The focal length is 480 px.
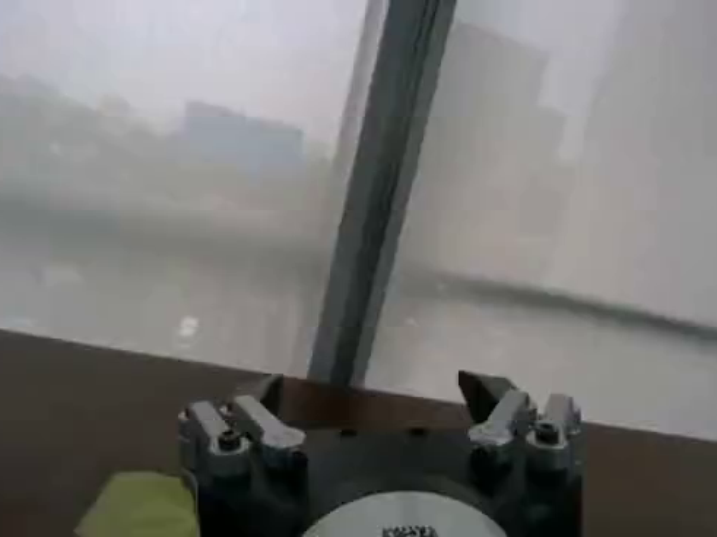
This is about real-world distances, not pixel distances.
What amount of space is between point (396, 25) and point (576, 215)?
0.434 m

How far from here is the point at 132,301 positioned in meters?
0.756

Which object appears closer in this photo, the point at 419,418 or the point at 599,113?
the point at 419,418

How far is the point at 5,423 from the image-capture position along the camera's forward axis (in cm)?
41.5

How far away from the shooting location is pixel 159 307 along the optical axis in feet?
2.509

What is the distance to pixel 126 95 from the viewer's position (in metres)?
0.693

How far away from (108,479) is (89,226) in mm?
467

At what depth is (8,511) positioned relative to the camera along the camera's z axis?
326 millimetres

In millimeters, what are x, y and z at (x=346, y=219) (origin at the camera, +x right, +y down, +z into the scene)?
(-19, -80, 790)

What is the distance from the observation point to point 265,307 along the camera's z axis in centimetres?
79.4

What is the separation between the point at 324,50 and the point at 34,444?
616 mm

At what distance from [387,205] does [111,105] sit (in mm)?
441

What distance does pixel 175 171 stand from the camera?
0.726 metres

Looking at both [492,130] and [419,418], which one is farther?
[492,130]

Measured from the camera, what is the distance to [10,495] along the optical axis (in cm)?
34.0

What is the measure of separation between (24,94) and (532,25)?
30.04 inches

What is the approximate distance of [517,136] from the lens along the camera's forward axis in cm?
79.3

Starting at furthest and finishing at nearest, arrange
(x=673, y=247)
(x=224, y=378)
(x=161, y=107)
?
(x=673, y=247)
(x=161, y=107)
(x=224, y=378)

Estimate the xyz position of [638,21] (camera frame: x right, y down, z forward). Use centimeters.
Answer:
(44.5, -39.3, 76.7)

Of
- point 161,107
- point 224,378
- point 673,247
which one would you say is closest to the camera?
point 224,378

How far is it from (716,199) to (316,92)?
72.3 centimetres

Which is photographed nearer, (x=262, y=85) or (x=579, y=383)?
(x=262, y=85)

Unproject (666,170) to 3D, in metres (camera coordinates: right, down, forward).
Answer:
(0.530, -0.170, 0.833)
